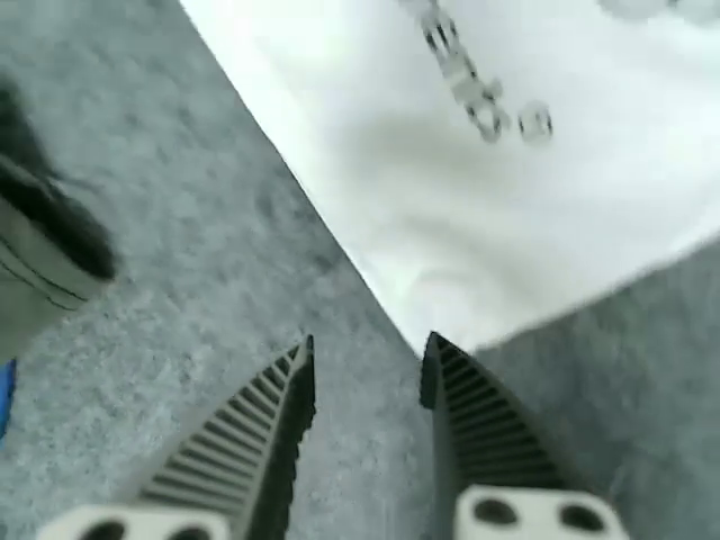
**Question:** Is the point at column 100, row 433 more in the foreground than the point at column 25, row 39? True or false?
**Answer:** False.

**Question:** What distance is the point at column 123, row 203 from the camera at?
**Answer:** 0.173 meters.

**Question:** Compute the depth of the point at column 165, row 228 in camera coordinates.
**Answer:** 0.175 meters.

**Question:** depth from camera for the point at column 122, row 46
**Answer:** 0.160 meters.

**Question:** distance from camera to the point at column 37, row 129?
**Answer:** 0.168 meters.

